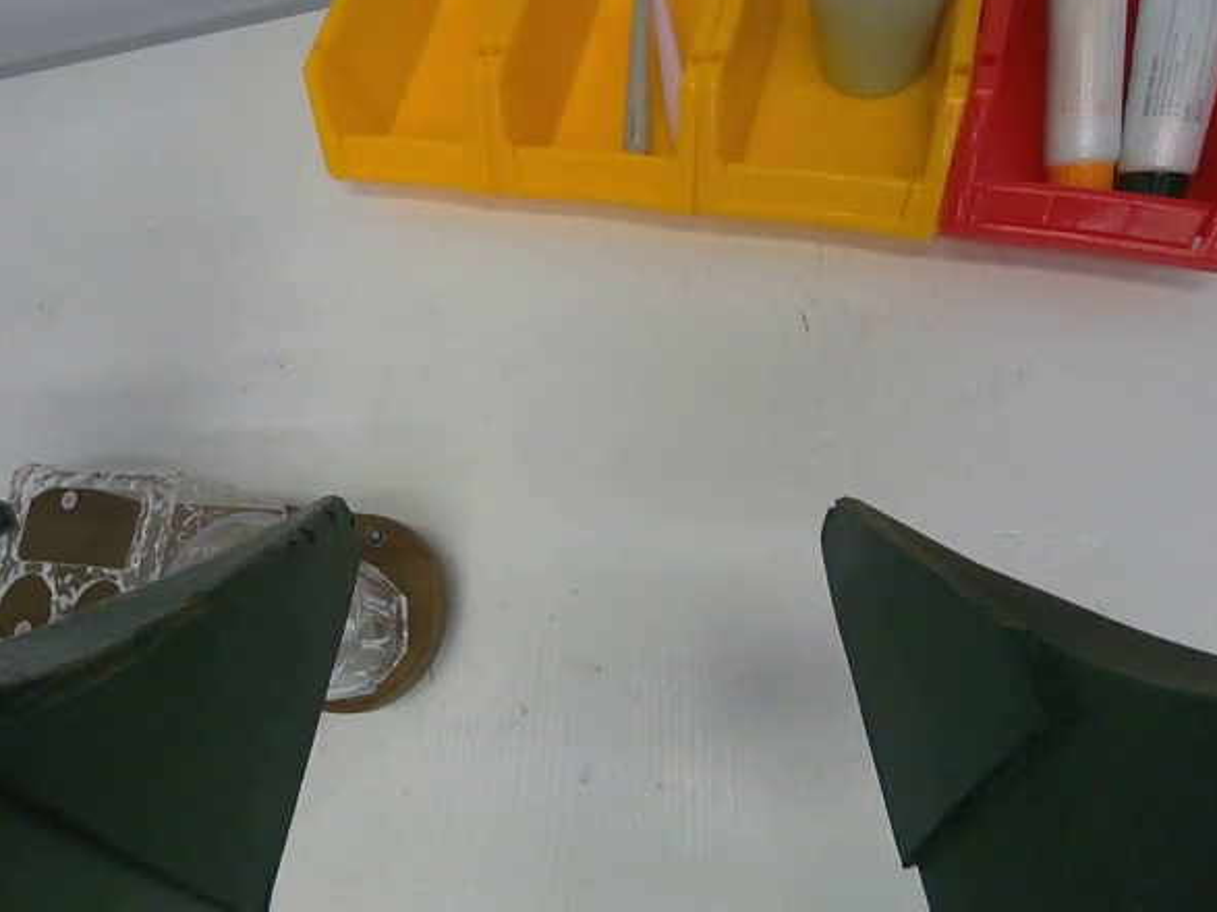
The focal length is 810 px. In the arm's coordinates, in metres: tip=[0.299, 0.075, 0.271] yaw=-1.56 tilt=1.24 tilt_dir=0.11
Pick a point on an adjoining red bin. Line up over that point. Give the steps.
Adjoining red bin: at (1093, 218)
Where the gripper would land: (745, 635)
Offset right in the image ≈ 0.170 m
Offset up in the image ≈ 0.173 m
Image right, in the arm's axes = (cos(yaw), sin(yaw)) = (cos(-1.56), sin(-1.56)) = (0.011, -1.000)
Image up, in the arm's axes = (-sin(yaw), cos(yaw)) = (1.000, 0.011)
Move = offset right · image right + offset up · image up = 0.170 · (0.011, -1.000) + 0.173 · (1.000, 0.011) = (0.175, -0.168) m
Goal = tip + move = (0.299, 0.075) + (0.175, -0.168) = (0.474, -0.093) m
Length of the move = √(0.175² + (-0.168)²) = 0.243 m
Lined up already (within 0.02 m)? 0.243 ≥ 0.02, so no
